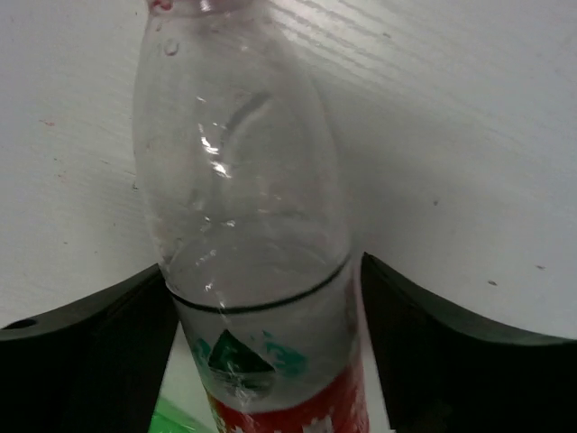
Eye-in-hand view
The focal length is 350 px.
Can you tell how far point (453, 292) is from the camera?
16.5 cm

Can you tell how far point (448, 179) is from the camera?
14.4 cm

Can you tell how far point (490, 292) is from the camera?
16.5 cm

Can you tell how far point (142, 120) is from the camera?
13.4 cm

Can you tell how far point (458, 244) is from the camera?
15.6 cm

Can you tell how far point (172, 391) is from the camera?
19.0 cm

